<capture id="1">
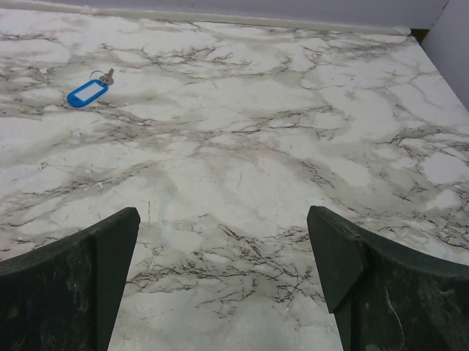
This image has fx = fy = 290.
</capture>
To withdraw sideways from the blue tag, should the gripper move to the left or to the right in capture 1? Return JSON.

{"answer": "right"}

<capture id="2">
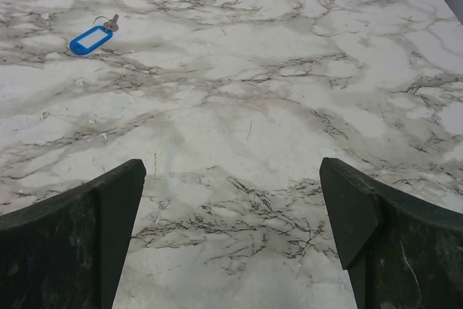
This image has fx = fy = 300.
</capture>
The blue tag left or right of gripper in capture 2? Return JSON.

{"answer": "left"}

